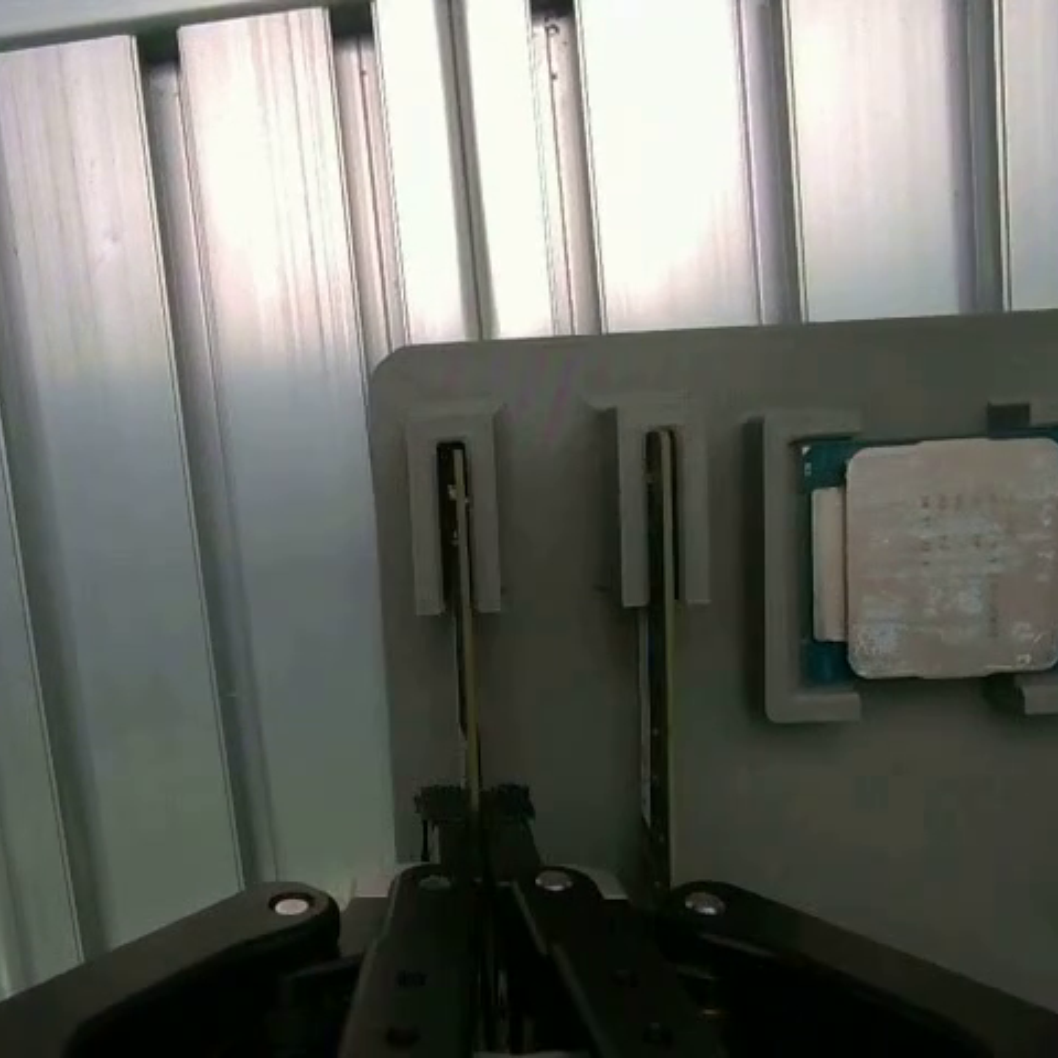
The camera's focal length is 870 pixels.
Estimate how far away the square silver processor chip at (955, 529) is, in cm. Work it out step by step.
Real span ≈ 4.3 cm
Edge pixels: (955, 439), (955, 677)
Span in pixels = 677 − 439 = 238 px
Depth = focal length × real span / span in pixels = 870 × 4.3 / 238 = 15.7 cm
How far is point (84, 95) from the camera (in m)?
0.178
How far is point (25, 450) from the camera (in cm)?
18.5
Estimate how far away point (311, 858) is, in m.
0.188
